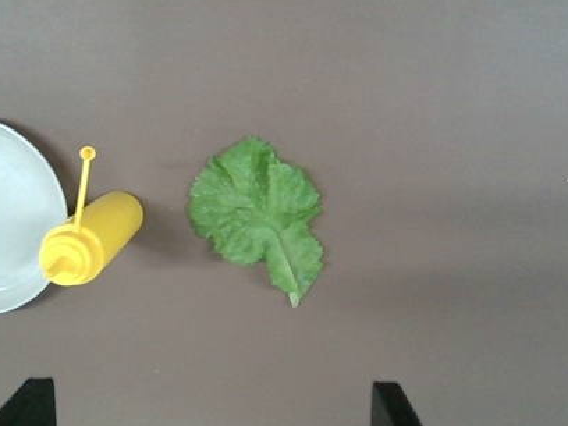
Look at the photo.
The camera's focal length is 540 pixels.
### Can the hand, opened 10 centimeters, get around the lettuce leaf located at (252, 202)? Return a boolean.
False

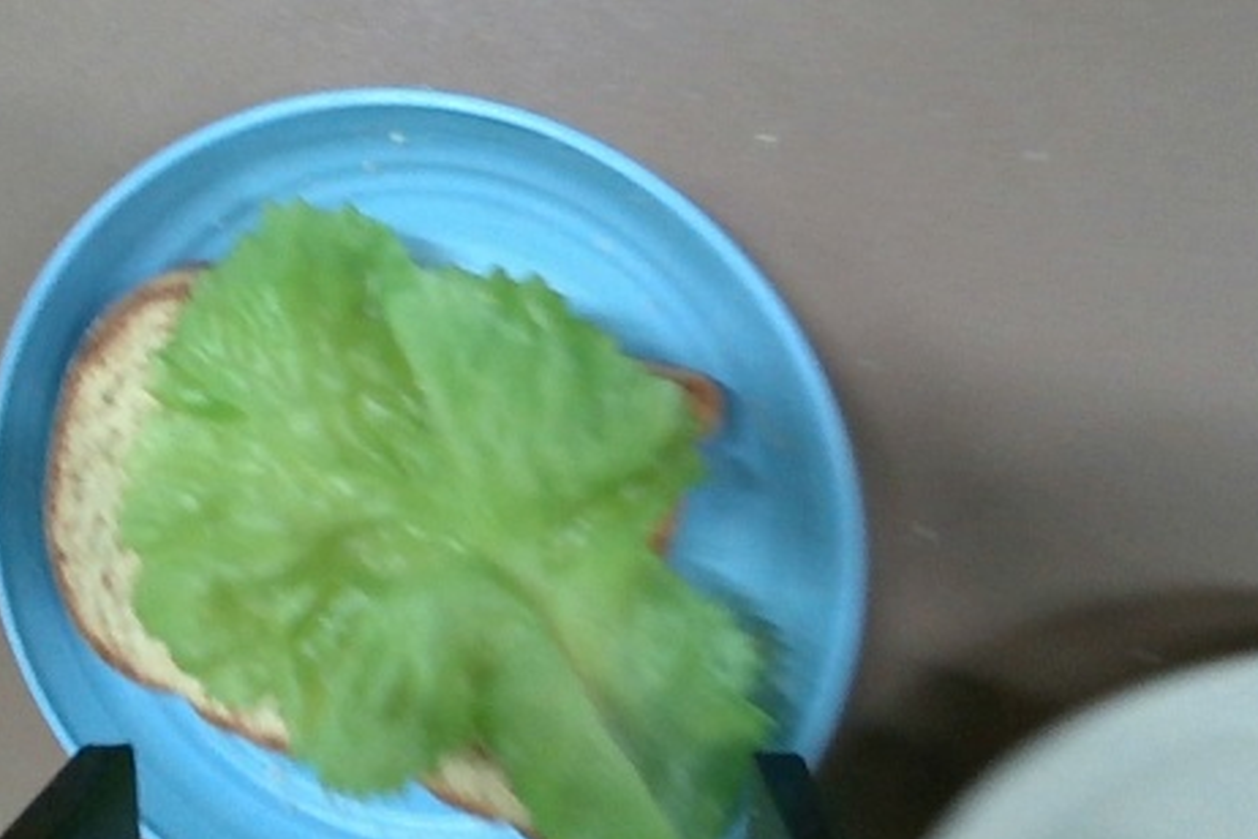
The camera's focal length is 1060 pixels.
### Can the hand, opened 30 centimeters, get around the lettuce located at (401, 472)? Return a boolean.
True

